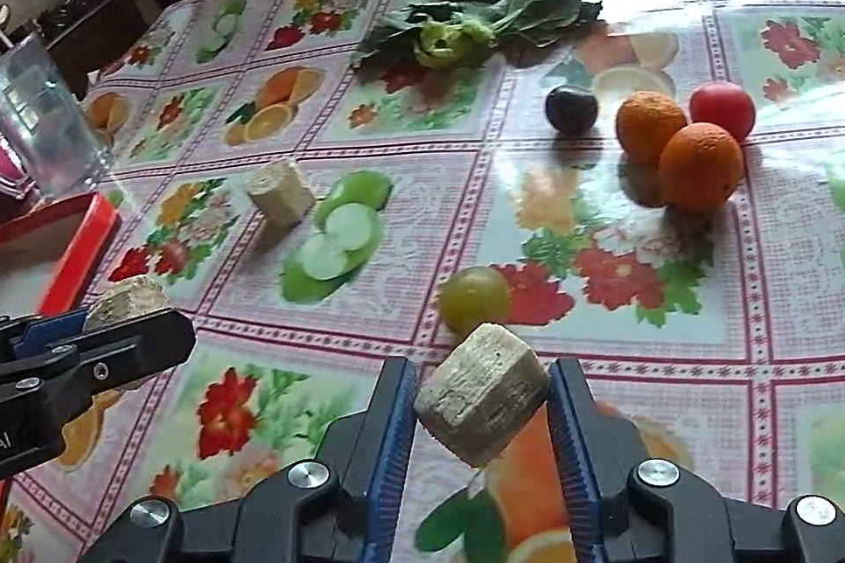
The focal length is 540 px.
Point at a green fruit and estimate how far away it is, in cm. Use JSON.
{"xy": [475, 296], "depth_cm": 18.8}
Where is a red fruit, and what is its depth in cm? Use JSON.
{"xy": [718, 103], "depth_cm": 22.5}
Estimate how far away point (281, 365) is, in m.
0.21
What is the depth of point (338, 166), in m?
0.30
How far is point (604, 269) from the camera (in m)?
0.21
